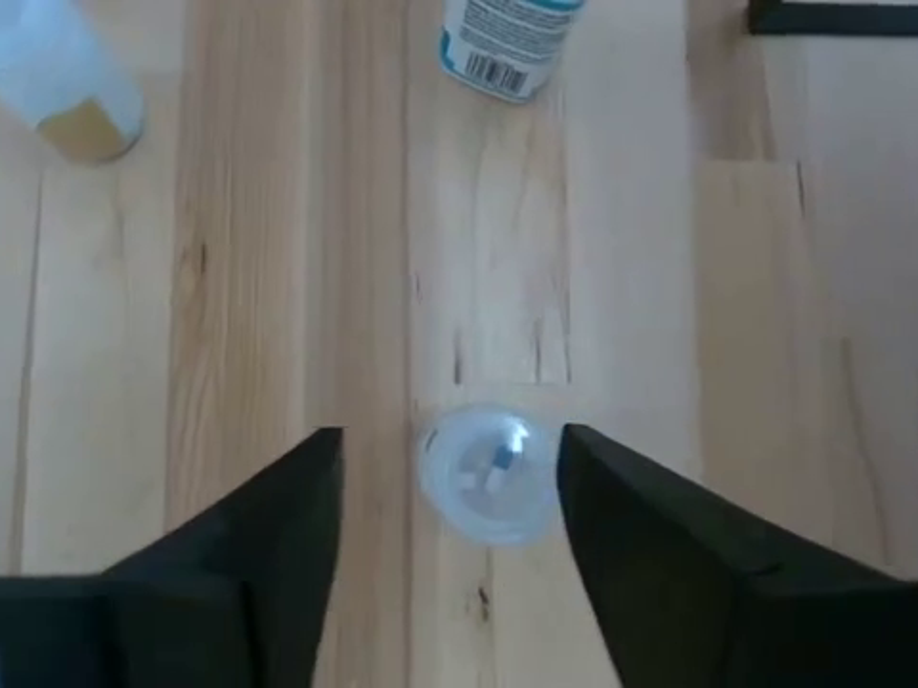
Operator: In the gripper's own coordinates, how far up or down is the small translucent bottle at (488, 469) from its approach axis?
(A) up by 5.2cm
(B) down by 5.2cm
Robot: (B) down by 5.2cm
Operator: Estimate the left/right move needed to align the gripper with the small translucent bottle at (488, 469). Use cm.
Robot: Right by 2.0cm
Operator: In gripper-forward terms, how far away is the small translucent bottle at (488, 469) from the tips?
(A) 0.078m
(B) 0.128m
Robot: (A) 0.078m
